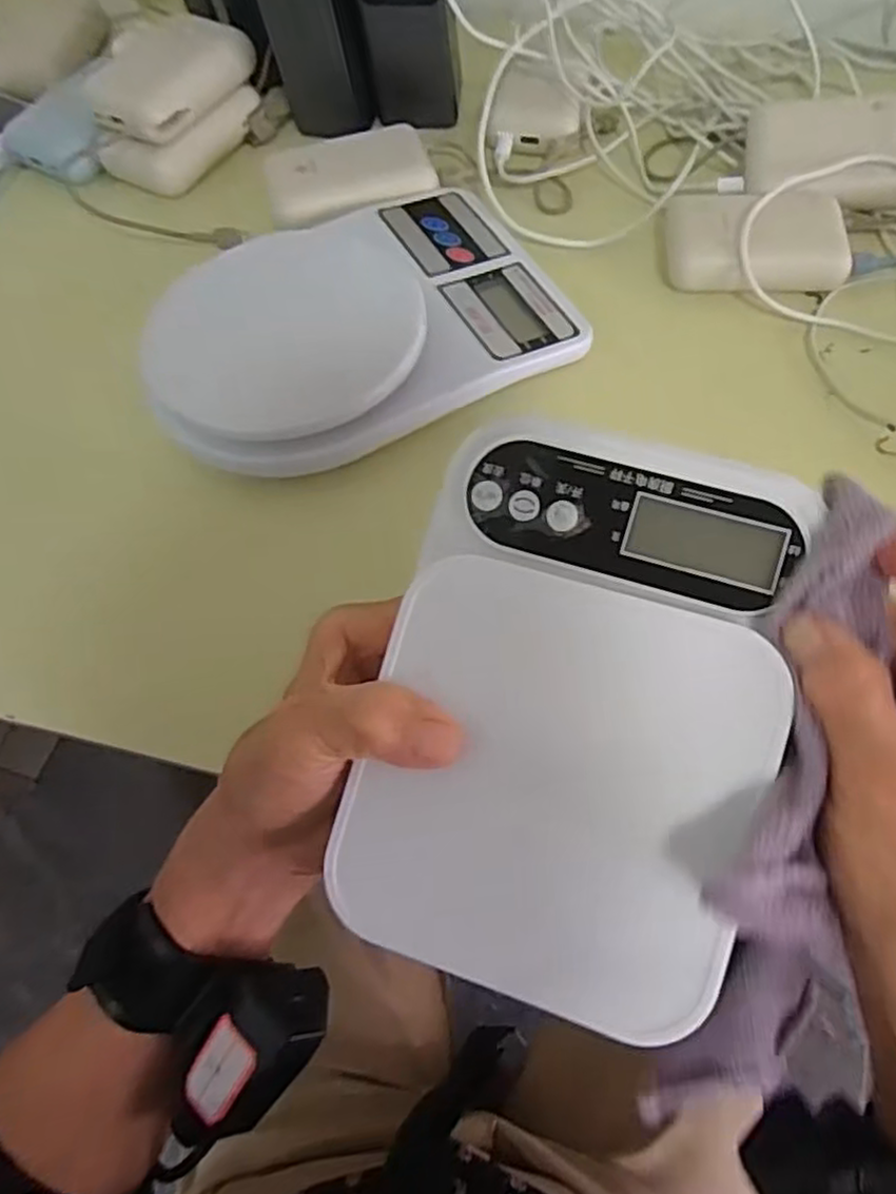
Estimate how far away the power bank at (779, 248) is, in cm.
42.4
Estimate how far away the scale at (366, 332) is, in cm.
39.2
